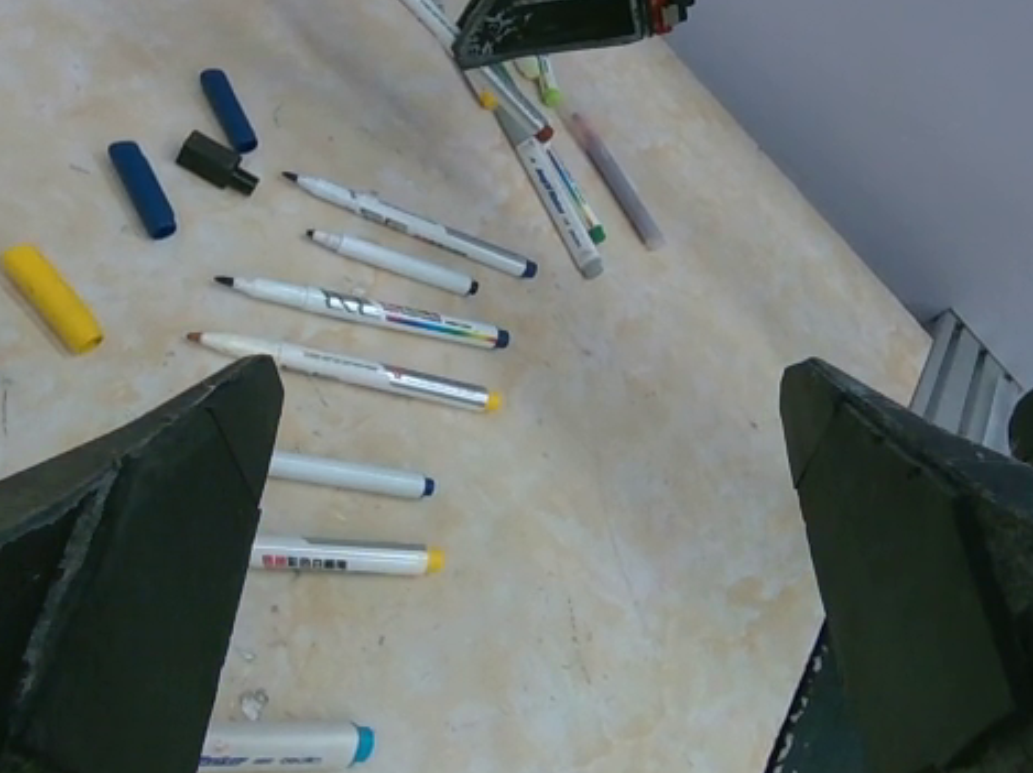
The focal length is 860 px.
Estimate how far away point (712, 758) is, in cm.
34.4
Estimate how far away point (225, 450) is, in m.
0.125
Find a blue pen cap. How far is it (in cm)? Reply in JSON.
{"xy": [142, 181], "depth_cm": 33.4}
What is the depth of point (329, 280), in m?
0.372
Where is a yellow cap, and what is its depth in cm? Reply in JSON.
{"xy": [27, 269], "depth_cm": 28.7}
